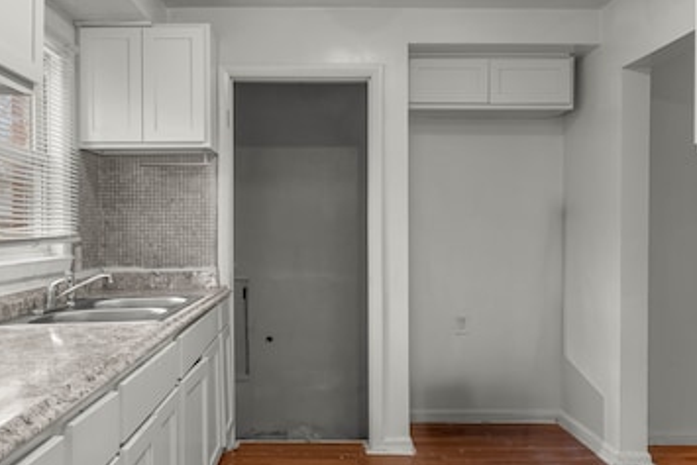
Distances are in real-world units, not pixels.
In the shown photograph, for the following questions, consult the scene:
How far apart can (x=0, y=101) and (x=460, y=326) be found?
2979 mm

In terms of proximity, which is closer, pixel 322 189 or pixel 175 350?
pixel 175 350

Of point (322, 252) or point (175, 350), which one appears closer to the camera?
point (175, 350)

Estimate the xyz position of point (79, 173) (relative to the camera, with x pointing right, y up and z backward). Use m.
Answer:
(-1.30, 0.28, -3.19)

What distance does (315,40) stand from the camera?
3.68 m

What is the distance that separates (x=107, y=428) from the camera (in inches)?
57.0

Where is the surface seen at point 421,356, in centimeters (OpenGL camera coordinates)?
(45, -78, -435)

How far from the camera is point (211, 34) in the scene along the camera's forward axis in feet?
11.0

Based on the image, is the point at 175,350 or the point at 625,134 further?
the point at 625,134

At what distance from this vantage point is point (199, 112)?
10.7 feet

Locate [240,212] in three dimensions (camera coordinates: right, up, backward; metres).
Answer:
(-0.75, 0.13, -4.63)

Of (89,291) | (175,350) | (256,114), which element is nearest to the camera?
(175,350)

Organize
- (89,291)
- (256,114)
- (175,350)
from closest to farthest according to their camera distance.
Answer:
1. (175,350)
2. (89,291)
3. (256,114)

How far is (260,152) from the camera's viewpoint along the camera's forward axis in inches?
183

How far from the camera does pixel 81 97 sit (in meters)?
3.20

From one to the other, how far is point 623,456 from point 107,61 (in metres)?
3.22

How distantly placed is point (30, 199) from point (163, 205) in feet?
3.20

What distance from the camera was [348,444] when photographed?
151 inches

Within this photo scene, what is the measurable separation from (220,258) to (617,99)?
2201 mm

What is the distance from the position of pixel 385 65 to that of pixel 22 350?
263cm

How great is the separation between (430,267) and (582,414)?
1207 mm

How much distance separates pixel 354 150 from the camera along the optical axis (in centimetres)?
468

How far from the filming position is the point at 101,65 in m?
3.21
